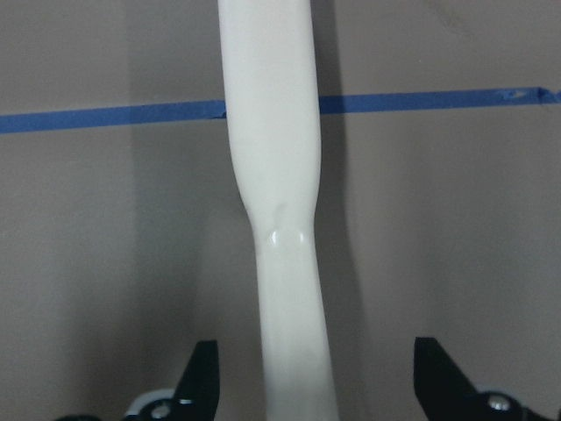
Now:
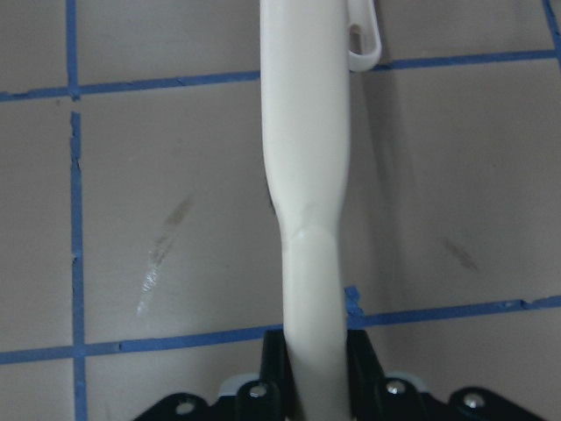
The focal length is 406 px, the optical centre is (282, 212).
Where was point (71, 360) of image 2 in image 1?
out of view
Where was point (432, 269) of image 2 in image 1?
[401, 36]
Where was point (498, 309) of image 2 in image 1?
[504, 101]
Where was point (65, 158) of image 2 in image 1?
out of view
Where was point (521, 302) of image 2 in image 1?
[539, 91]
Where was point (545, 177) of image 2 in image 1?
out of view
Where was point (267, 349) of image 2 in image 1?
on the gripper
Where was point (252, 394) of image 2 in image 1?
on the gripper
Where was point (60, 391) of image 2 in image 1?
out of view
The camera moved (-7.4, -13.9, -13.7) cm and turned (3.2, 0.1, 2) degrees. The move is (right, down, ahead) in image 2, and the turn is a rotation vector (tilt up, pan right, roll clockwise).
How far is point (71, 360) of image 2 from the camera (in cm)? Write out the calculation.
In image 1: out of view, so can't triangulate
Depth ≈ 35.0 cm
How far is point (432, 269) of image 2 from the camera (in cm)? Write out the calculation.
In image 1: (401, 36)
Lens distortion: small
Corrected for the turn = (401, 36) rotated by (-3.2, -0.1, -2) degrees = (392, 59)
Disparity in y = 59 - 269 = -210 px
Pixels from centre = 59 - 212 = -153 px
Depth = (focal length * move down - pixels from centre * move ahead) / disparity = (406 * (-13.9) - (-153) * (-13.7)) / (-210) = (-5643.4 - 2096.1) / (-210) = -7739.5 / (-210) = 36.9 cm
